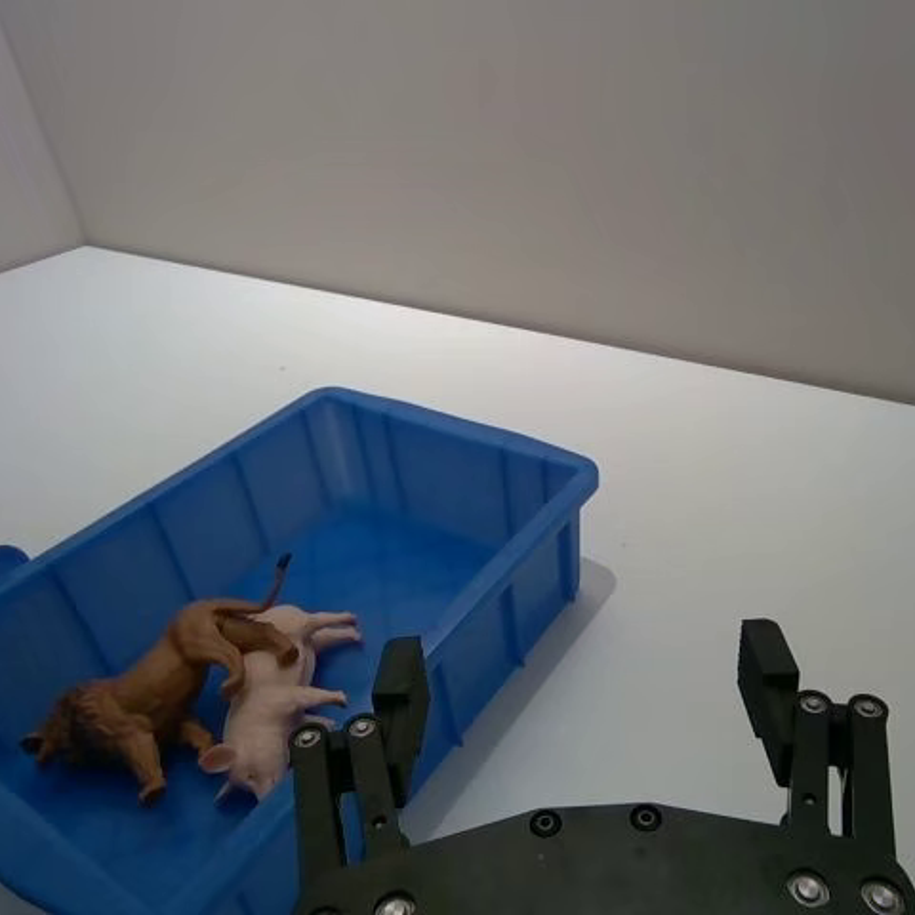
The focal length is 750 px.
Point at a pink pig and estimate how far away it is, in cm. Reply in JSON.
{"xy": [279, 694], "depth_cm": 29.1}
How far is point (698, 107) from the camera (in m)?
0.48
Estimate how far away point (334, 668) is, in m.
0.34
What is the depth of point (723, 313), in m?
0.55
